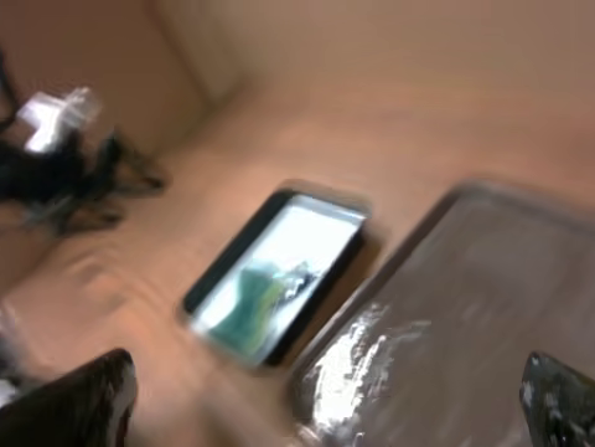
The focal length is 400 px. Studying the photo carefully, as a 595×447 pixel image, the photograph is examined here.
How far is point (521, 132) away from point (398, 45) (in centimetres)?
26.5

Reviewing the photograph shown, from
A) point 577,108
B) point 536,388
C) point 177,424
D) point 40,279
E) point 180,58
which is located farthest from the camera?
point 180,58

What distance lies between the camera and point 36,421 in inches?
2.65

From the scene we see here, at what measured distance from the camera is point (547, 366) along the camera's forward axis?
3.18 inches

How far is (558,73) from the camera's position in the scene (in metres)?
0.563

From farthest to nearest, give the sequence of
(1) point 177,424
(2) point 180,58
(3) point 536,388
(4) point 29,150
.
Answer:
(2) point 180,58 > (1) point 177,424 > (4) point 29,150 > (3) point 536,388

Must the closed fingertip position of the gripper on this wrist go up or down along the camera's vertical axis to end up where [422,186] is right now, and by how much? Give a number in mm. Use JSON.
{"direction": "up", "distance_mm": 92}

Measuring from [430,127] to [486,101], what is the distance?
0.336 ft

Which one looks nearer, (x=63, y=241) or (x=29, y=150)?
(x=29, y=150)

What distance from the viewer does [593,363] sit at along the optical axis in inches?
14.74

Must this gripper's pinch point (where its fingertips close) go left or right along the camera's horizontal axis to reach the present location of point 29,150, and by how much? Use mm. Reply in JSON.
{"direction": "left", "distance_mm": 252}

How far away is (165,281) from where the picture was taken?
690 mm

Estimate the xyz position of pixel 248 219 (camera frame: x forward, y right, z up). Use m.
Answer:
(0.717, -0.084, 0.008)

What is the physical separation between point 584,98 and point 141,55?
0.912 metres

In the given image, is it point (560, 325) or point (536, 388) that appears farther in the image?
point (560, 325)

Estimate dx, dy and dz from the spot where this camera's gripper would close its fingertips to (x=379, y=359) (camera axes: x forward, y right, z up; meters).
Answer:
(0.365, 0.089, -0.123)

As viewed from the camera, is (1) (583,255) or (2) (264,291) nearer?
(1) (583,255)

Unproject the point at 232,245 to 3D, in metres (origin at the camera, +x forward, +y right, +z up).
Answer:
(0.672, -0.105, -0.036)

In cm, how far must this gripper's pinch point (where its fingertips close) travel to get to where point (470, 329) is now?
40.6

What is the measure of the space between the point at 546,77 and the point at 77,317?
2.795 feet

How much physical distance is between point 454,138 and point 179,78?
0.714m

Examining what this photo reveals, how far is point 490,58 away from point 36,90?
2.854ft

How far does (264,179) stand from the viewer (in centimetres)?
78.6

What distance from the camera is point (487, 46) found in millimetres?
604

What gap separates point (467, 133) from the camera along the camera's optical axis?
66.4cm

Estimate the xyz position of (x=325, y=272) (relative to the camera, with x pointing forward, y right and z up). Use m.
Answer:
(0.569, 0.041, -0.069)

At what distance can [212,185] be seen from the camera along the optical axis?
2.747 feet
